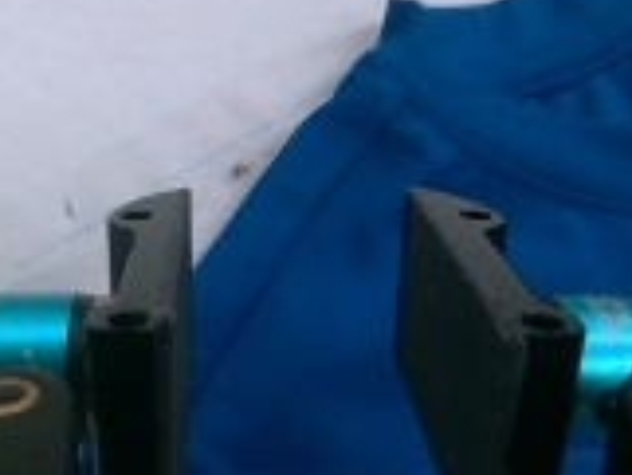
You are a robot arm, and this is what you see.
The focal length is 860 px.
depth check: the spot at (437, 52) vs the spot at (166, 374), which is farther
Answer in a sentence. Of the spot at (437, 52) and the spot at (166, 374), the camera is farther from the spot at (437, 52).
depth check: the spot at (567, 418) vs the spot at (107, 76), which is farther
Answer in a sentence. Of the spot at (567, 418) and the spot at (107, 76), the camera is farther from the spot at (107, 76).
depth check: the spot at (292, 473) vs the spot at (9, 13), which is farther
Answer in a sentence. Of the spot at (292, 473) and the spot at (9, 13), the camera is farther from the spot at (9, 13).
